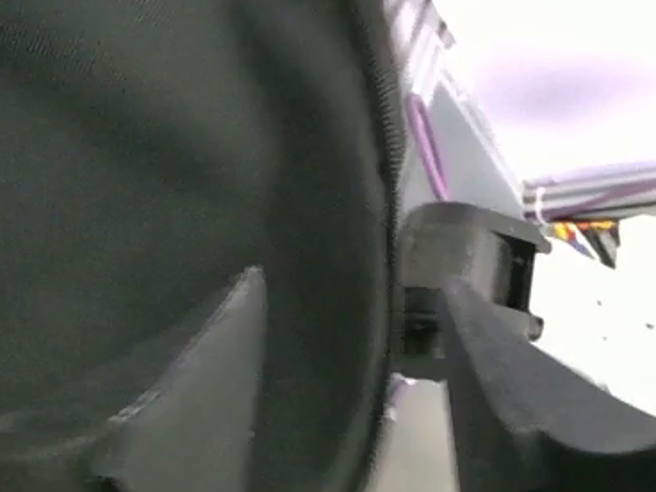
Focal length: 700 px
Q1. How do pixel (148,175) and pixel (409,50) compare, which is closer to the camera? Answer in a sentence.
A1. It's pixel (148,175).

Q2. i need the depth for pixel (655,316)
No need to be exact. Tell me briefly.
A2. Approximately 35 cm.

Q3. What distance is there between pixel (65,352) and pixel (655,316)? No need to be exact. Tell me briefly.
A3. Best guess: 28 cm.

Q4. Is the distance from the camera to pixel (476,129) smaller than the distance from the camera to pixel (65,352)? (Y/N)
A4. N.

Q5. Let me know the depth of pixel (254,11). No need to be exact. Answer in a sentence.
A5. That's 27 cm.

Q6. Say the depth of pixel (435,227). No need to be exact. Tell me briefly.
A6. 36 cm, roughly.

